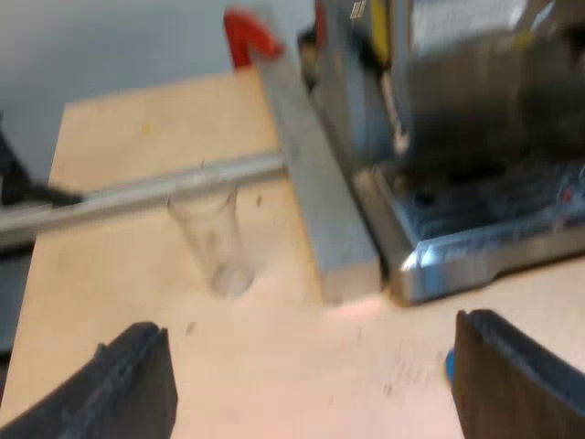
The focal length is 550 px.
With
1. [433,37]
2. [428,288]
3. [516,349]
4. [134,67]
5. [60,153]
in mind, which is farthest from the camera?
[134,67]

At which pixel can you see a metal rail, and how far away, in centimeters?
(137,194), 58.6 centimeters

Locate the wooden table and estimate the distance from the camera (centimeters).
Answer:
[137,302], 51.8 centimeters

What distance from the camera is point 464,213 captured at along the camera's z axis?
0.465 meters

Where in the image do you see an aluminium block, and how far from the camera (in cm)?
[320, 192], 51.7 cm

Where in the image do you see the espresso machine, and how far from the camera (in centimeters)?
(457,119), 50.7 centimeters

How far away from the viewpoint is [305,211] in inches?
19.75

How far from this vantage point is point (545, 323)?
0.445 metres

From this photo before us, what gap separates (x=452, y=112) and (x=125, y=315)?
0.349m

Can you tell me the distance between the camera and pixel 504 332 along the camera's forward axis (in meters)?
0.104

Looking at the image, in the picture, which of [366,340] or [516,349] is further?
[366,340]

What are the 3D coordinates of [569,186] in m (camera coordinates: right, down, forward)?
(0.228, -0.040, 0.472)

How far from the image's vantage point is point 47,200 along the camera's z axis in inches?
22.94

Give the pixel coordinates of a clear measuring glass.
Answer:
(215, 242)

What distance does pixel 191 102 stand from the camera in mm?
753

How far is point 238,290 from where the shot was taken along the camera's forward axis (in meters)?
0.508

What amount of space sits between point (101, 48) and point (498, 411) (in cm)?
121.1

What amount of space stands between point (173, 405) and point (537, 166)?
1.486 ft

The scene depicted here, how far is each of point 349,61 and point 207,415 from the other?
302 millimetres

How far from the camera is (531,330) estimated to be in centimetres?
44.3

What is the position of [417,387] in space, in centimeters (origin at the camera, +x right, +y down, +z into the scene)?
(8.9, 11.7, 42.2)
